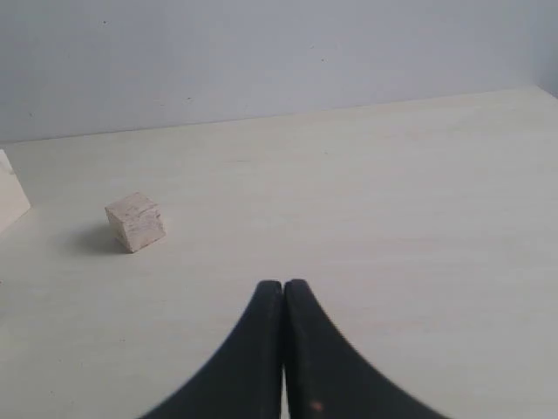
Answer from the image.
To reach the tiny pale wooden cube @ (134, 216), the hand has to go left.
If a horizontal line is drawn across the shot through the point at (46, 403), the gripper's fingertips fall above it.
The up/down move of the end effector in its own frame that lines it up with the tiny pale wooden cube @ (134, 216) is 9.5 cm down.
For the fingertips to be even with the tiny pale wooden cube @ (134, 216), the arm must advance 28.8 cm.
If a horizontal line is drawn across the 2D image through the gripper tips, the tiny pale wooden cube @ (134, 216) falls above it.
